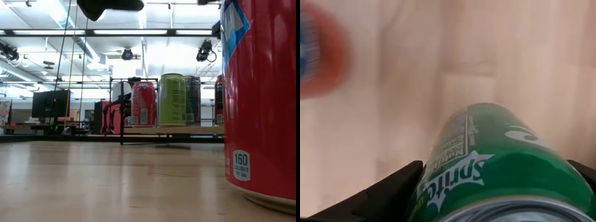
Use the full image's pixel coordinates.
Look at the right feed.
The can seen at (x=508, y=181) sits 49 millimetres from the gripper's fingertips.
